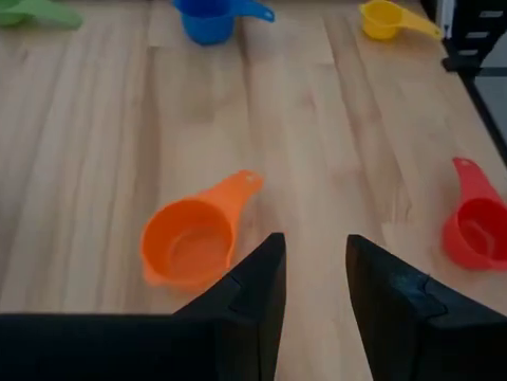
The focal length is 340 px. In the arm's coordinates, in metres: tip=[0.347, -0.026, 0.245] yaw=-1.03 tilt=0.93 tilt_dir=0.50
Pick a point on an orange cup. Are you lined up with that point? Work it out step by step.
Orange cup: at (189, 237)
Where the gripper would land if lowered vertically: (287, 362)
Offset right in the picture: about -0.106 m
Offset up in the picture: about 0.119 m
Picture right, in the arm's axes = (cos(yaw), sin(yaw)) = (cos(-1.03), sin(-1.03)) = (0.515, -0.857)
Picture up, in the arm's axes = (-sin(yaw), cos(yaw)) = (0.857, 0.515)
Move = offset right * picture right + offset up * picture up = -0.106 * (0.515, -0.857) + 0.119 * (0.857, 0.515) = (0.047, 0.152) m
Target = tip + move = (0.347, -0.026) + (0.047, 0.152) = (0.394, 0.126) m
Distance to move = sqrt(0.047^2 + 0.152^2) = 0.159 m
Lined up (within 0.02 m)? 0.159 >= 0.02, so no
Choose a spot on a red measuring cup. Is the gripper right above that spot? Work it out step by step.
Red measuring cup: at (485, 234)
Where the gripper would land if lowered vertically: (287, 362)
Offset right in the picture: about 0.227 m
Offset up in the picture: about 0.133 m
Picture right, in the arm's axes = (cos(yaw), sin(yaw)) = (cos(-1.03), sin(-1.03)) = (0.515, -0.857)
Picture up, in the arm's axes = (-sin(yaw), cos(yaw)) = (0.857, 0.515)
Move = offset right * picture right + offset up * picture up = 0.227 * (0.515, -0.857) + 0.133 * (0.857, 0.515) = (0.231, -0.126) m
Target = tip + move = (0.347, -0.026) + (0.231, -0.126) = (0.578, -0.152) m
Distance to move = sqrt(0.231^2 + (-0.126)^2) = 0.263 m
Lined up (within 0.02 m)? 0.263 >= 0.02, so no
